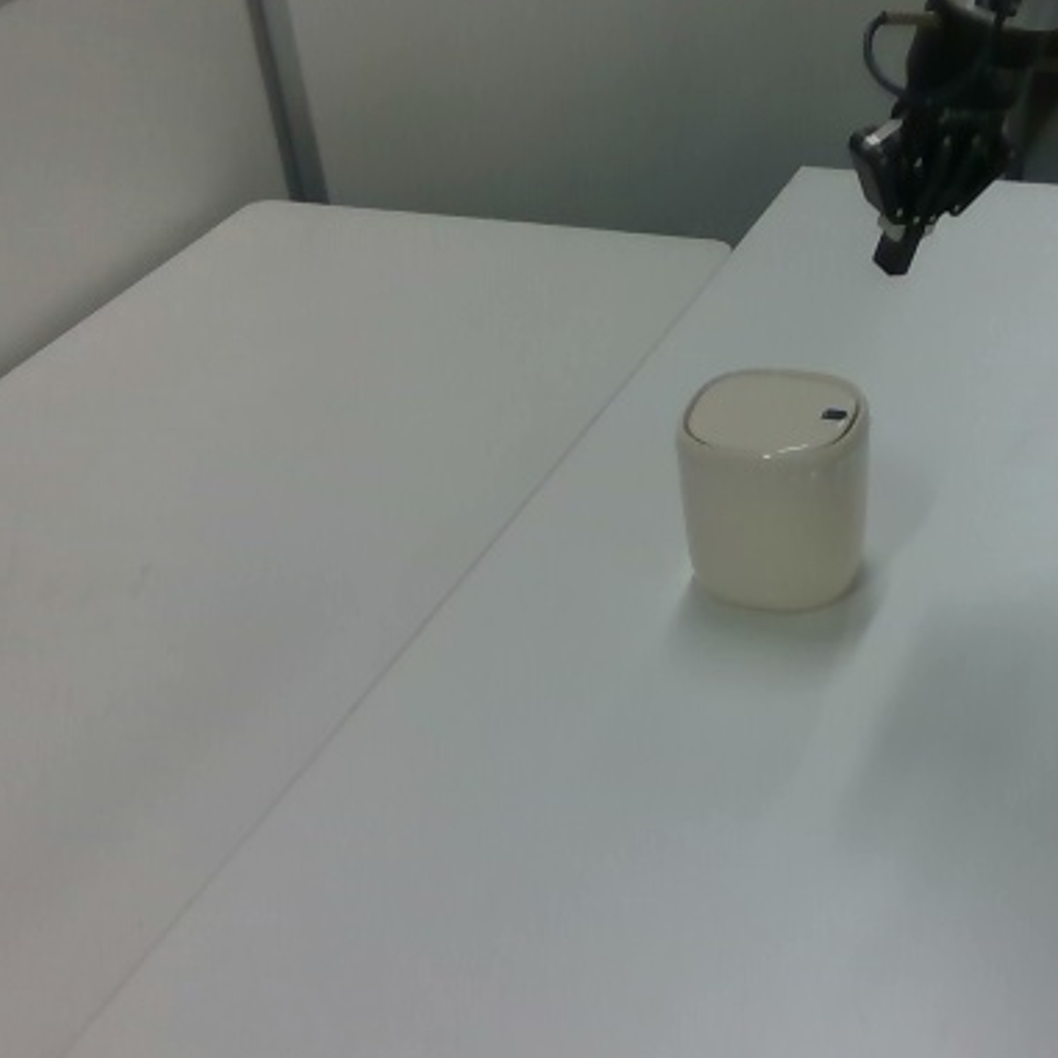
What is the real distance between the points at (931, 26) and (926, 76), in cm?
2.8
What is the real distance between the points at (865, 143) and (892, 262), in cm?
9.8
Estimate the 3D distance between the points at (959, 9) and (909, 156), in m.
0.093
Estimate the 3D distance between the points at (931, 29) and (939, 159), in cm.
8.0
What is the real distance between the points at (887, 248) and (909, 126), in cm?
9.4
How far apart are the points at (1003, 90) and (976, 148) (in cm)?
5.4
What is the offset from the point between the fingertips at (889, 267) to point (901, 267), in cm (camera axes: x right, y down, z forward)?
0.6, 0.2, -1.0
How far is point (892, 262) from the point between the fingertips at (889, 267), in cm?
1.3
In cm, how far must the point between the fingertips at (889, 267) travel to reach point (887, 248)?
2.3
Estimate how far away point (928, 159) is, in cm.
103.6
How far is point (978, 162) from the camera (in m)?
1.082
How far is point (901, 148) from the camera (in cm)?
103.8
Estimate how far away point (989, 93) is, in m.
0.993
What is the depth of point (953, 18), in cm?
99.4
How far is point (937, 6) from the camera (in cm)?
99.1
